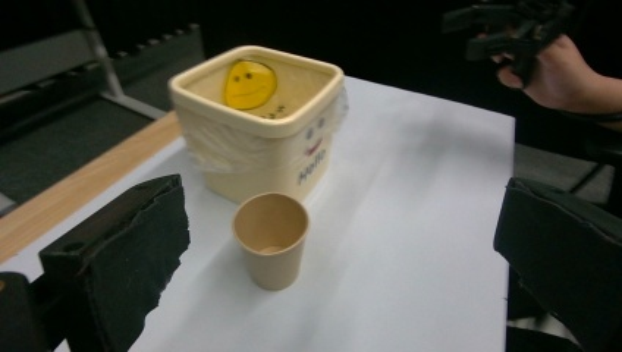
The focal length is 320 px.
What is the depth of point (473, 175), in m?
0.478
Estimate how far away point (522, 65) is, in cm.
41.7
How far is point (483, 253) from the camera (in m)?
0.375
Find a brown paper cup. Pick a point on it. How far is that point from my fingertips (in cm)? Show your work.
Where the fingertips would meet: pixel (338, 197), depth ≈ 11.4 cm
Brown paper cup: pixel (270, 239), depth ≈ 36.2 cm
Forward = object depth - fingertip depth = 36.2 - 11.4 = 24.8 cm
Right of the fingertips ≈ -5.6 cm
Down from the fingertips ≈ 6.5 cm
Total distance = √(forward² + right² + down²) = √(24.8² + (-5.6)² + 6.5²) = 26.2 cm
